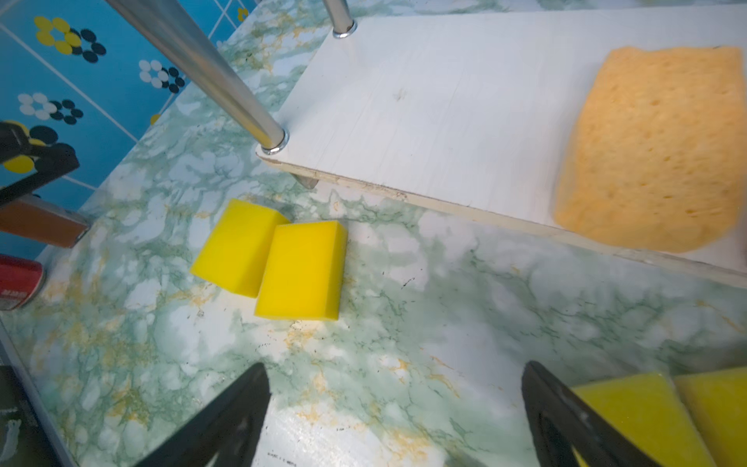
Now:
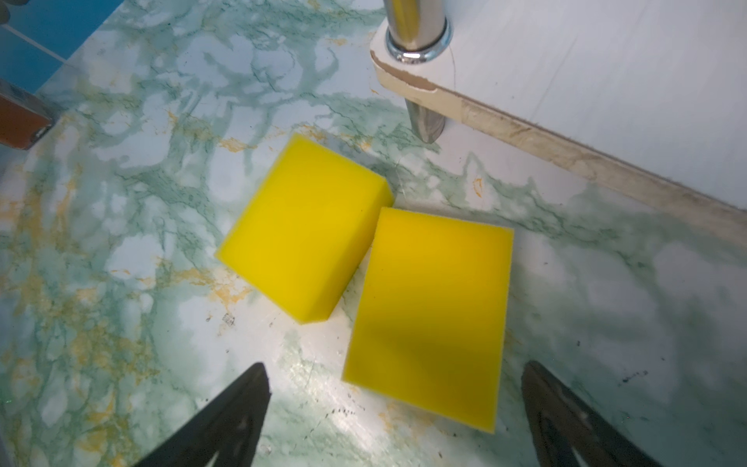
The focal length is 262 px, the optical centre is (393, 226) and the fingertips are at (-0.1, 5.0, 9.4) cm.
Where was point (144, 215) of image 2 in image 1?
[149, 268]
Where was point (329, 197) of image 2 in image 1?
[248, 226]
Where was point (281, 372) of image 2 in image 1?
[231, 334]
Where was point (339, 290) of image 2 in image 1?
[259, 274]
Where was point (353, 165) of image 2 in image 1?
[260, 207]
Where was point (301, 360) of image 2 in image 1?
[242, 324]
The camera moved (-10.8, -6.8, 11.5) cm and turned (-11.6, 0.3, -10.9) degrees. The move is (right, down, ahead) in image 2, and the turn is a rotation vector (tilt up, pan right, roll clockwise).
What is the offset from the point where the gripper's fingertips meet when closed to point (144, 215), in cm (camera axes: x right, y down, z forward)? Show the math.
In image 1: (149, 268)
Lens distortion: small, but non-square pixels can throw off triangulation
Estimated depth ≈ 20.9 cm
Right of the camera ≈ -20.1 cm
Down from the camera ≈ -0.8 cm
Offset = (right, down, depth) − fingertips = (-20.1, -0.8, 20.9) − (-0.1, 5.0, 9.4) = (-20.0, -5.8, 11.5) cm
Between the fingers? no
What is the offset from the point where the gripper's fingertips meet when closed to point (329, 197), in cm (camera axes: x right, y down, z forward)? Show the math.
In image 1: (248, 226)
Lens distortion: small
With the camera's turn undone = (248, 226) rotated by (11.6, -0.3, 10.9) degrees = (249, 144)
Shift in x = 249 − 329 = -80 px
Pixels from centre = 249 − 393 = -144 px
Depth = (focal length × move right − pixels from centre × move ahead) ÷ shift = (262 × (-10.8) − (-144) × 11.5) ÷ (-80) = (-2829.6 − (-1656)) ÷ (-80) = -1173.6 ÷ (-80) = 14.7 cm
Right of the camera = (x − centre x) × depth ÷ focal length = (329 − 393) × 14.7 ÷ 262 = -3.6 cm
Down from the camera = (y − centre y) × depth ÷ focal length = (197 − 226) × 14.7 ÷ 262 = -1.6 cm
Offset = (right, down, depth) − fingertips = (-3.6, -1.6, 14.7) − (-0.1, 5.0, 9.4) = (-3.5, -6.6, 5.3) cm
Between the fingers? no
